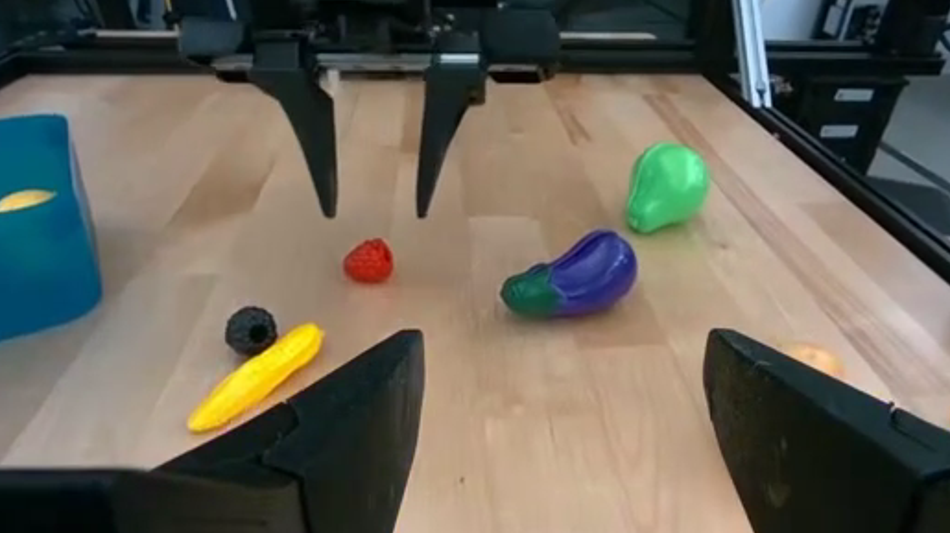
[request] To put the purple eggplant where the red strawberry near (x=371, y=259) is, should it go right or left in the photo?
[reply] left
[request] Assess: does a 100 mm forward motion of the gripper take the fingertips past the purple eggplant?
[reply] no
